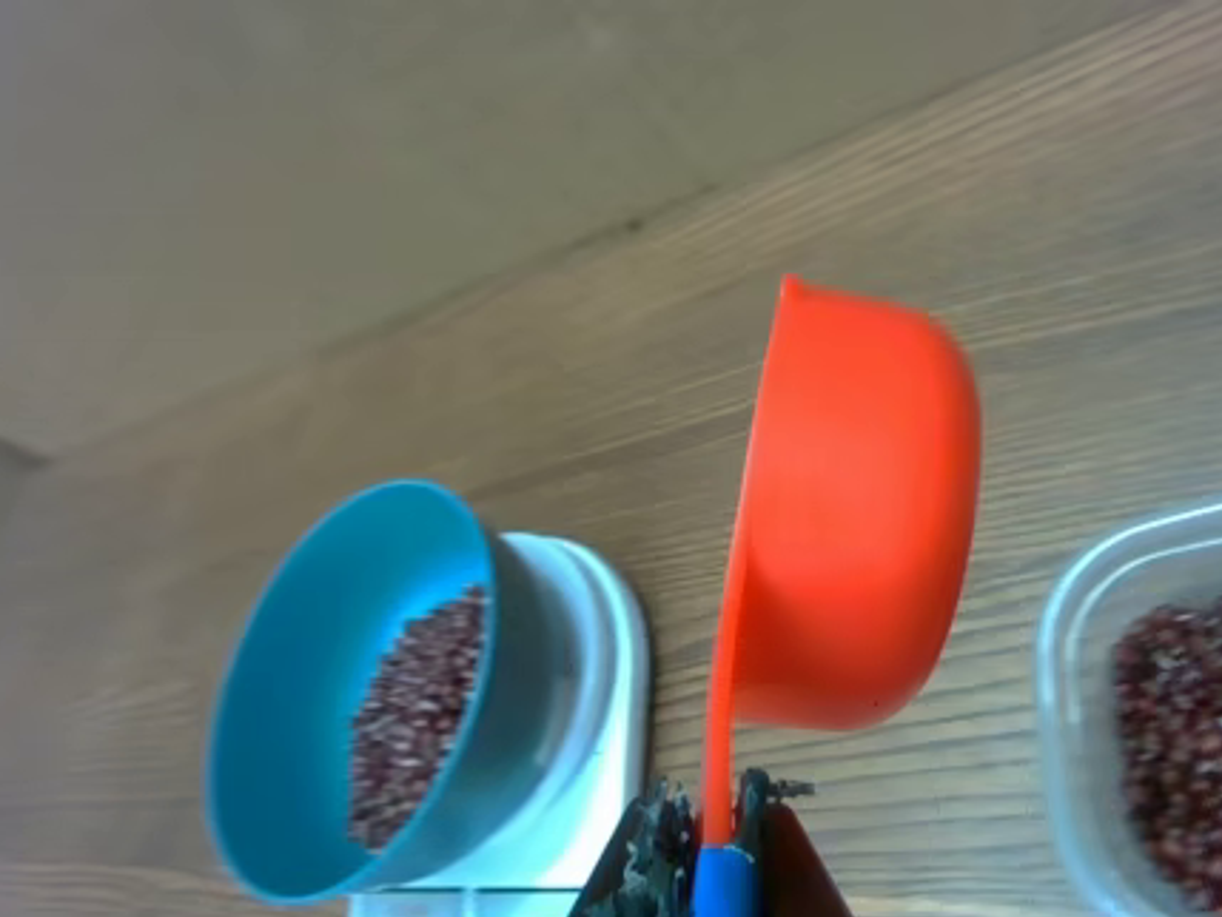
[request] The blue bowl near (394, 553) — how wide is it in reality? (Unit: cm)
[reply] approx. 16.5 centimeters
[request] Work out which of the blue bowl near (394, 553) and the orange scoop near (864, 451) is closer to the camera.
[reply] the orange scoop
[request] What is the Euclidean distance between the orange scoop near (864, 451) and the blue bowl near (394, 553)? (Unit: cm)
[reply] approx. 36.6 centimeters
